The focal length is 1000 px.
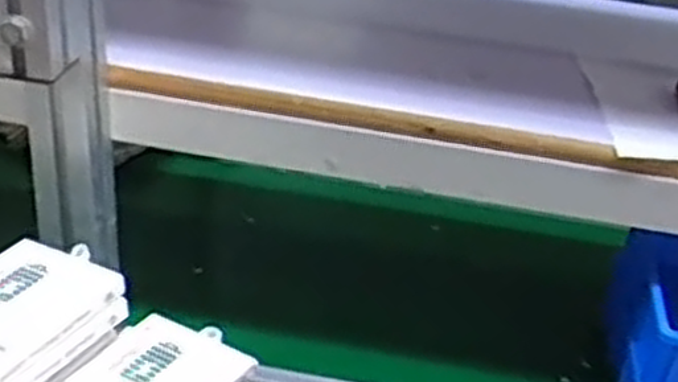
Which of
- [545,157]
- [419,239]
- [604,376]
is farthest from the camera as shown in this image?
[419,239]

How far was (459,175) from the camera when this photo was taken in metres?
0.652

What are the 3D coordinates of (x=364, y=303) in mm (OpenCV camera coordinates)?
(24, 109, 970)

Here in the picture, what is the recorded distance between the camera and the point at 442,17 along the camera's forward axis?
811mm

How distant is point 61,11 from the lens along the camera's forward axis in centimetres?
58.4

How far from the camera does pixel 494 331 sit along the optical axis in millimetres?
917

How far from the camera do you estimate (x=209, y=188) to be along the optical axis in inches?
37.25

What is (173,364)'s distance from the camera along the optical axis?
57.2 centimetres

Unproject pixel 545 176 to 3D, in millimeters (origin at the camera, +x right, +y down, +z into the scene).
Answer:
(132, -9, 639)

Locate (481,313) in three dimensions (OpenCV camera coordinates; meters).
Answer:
(0.132, 0.114, 0.920)

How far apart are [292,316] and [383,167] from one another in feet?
1.226

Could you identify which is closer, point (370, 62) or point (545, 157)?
point (545, 157)

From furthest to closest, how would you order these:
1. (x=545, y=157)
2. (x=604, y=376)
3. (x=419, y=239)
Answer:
(x=419, y=239) > (x=604, y=376) > (x=545, y=157)

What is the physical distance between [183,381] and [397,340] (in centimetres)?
44.7

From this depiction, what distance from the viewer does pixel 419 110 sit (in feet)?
2.128

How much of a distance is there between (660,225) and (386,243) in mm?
326

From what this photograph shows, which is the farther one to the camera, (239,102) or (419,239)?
(419,239)

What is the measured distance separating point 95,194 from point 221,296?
0.343m

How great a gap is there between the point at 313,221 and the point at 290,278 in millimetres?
75

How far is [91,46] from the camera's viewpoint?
0.635 m

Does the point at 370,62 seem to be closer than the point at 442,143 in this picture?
No

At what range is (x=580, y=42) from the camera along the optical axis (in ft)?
2.534

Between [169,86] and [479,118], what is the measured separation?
203 mm
